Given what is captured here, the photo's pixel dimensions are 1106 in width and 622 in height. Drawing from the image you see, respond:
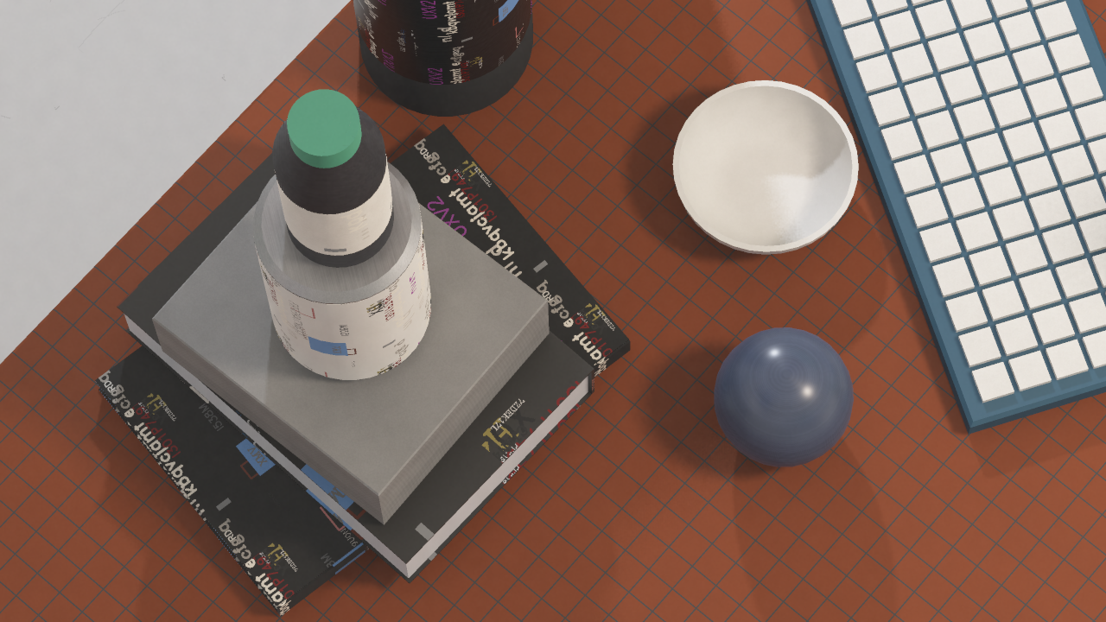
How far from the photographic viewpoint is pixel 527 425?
5.838ft

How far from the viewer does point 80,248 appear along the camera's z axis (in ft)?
8.24

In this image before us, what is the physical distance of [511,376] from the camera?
70.34 inches

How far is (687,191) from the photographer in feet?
6.08

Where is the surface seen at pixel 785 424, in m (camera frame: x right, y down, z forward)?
(0.109, 0.053, 1.767)

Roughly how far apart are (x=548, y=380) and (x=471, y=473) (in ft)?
0.19

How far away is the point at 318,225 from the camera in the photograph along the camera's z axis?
1596 mm

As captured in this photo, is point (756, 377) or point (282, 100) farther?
point (282, 100)

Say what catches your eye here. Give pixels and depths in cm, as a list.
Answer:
- can (346,301): 163.9 cm
- ball (784,396): 176.5 cm

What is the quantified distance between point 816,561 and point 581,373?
0.14 metres

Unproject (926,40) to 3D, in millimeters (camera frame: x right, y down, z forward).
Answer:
(187, -136, 1883)

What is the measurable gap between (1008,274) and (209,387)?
1.288 feet

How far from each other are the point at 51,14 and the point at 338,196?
3.429ft

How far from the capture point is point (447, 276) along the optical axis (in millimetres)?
1757

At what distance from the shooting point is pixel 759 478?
1820mm

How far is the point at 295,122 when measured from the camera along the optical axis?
5.086 feet
